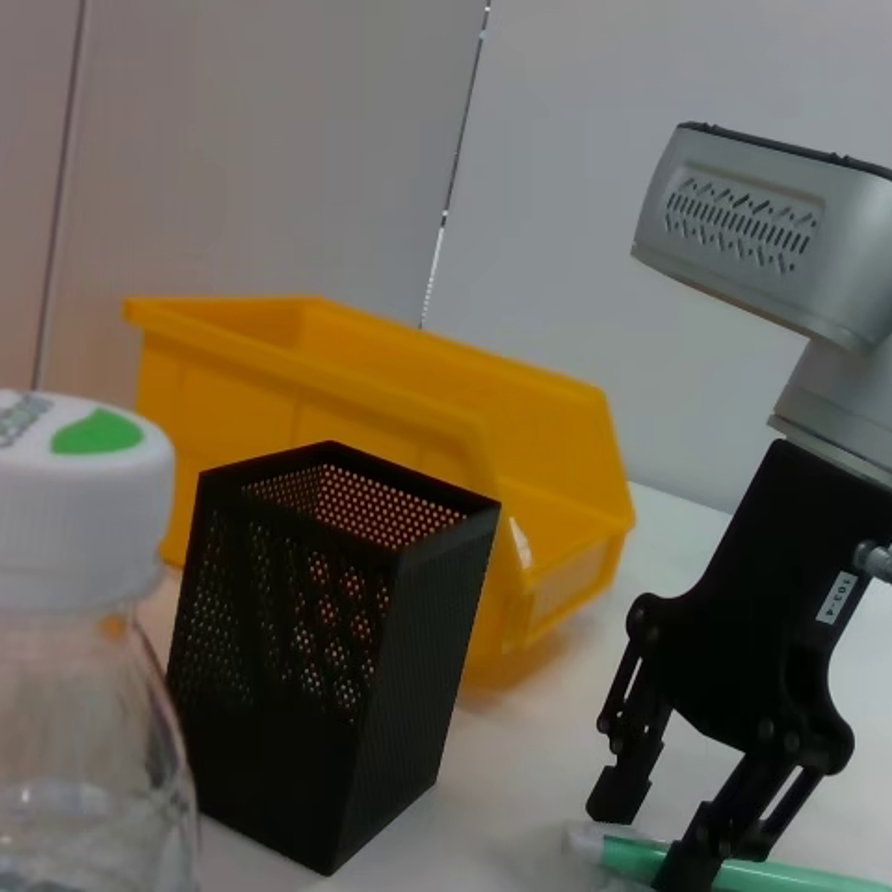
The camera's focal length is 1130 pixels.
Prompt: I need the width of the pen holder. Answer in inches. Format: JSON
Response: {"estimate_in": 3.8}

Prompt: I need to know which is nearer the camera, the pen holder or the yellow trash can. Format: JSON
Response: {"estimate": "pen holder"}

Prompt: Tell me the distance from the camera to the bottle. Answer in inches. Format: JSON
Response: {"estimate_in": 5.6}

